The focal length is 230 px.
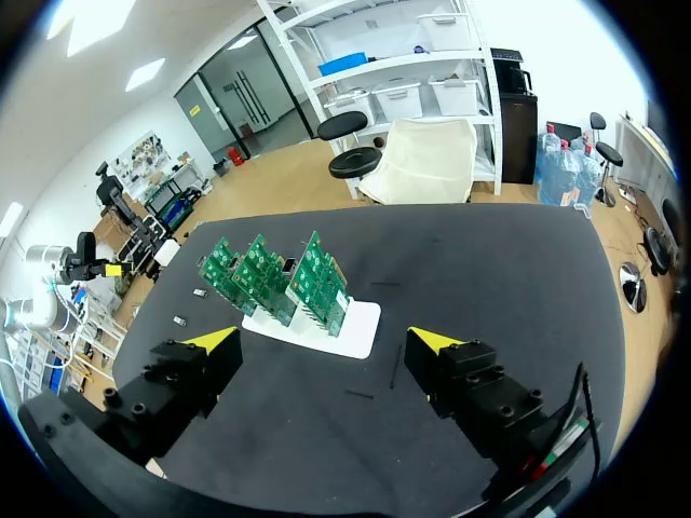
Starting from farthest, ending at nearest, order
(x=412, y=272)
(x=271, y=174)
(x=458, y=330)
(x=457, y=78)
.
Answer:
(x=271, y=174) → (x=457, y=78) → (x=412, y=272) → (x=458, y=330)

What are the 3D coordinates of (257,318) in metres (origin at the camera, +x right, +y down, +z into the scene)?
(-0.118, 0.108, 0.342)

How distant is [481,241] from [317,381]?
12.12 inches

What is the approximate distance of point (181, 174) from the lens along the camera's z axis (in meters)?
3.556

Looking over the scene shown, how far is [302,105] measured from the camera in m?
2.939

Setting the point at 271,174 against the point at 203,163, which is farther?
the point at 203,163

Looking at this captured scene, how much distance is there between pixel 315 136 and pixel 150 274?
119.81 inches

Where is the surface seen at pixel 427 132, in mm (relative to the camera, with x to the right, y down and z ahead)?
(501, -628, 1001)

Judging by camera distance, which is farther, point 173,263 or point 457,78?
point 457,78

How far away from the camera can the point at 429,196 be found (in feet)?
3.358

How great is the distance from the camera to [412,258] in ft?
1.082

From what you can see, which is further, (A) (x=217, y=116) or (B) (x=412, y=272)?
(A) (x=217, y=116)

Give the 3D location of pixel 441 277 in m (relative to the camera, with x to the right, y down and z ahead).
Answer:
(0.152, 0.036, 0.288)

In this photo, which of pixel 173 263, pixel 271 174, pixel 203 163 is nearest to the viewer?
pixel 173 263

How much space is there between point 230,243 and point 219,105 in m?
4.047

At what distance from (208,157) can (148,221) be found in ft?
8.253

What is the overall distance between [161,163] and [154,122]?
2.920 feet

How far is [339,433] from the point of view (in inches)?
7.83

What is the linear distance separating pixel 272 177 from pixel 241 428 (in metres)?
2.984

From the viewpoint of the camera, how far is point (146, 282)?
218.3cm

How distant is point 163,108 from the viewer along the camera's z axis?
288.6 centimetres

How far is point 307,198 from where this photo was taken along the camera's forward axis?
7.007ft

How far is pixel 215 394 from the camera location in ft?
0.224
